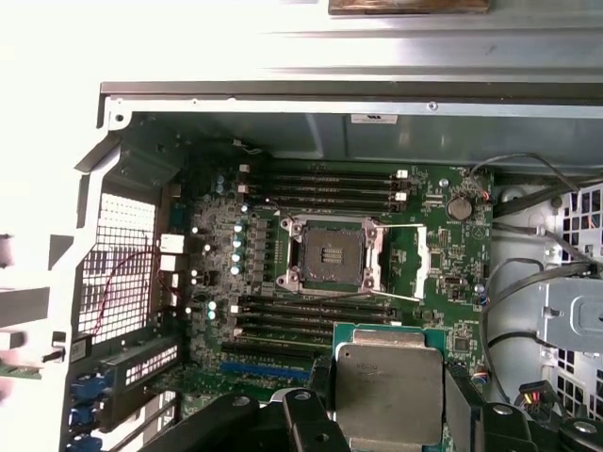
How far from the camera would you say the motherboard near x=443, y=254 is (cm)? 34.1
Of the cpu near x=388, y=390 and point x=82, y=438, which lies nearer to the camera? cpu near x=388, y=390
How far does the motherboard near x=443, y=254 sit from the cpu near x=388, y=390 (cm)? 22.2
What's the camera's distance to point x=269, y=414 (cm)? 11.0
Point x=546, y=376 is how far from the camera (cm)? 33.7
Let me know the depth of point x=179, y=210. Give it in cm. 37.1
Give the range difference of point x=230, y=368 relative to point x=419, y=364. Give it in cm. 21.0
